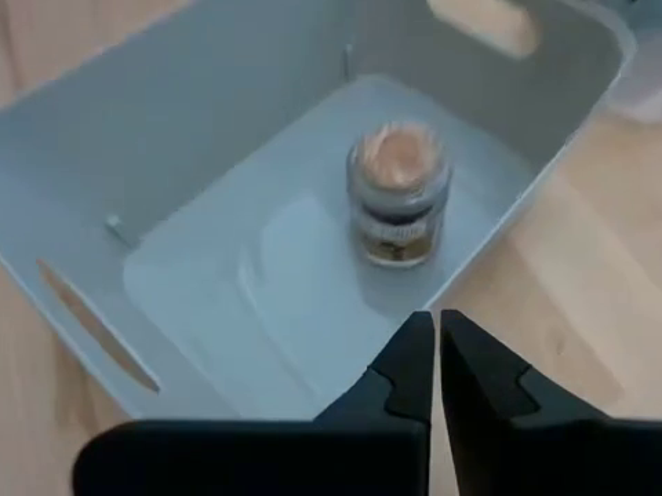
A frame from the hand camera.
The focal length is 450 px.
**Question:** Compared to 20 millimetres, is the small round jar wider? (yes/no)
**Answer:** yes

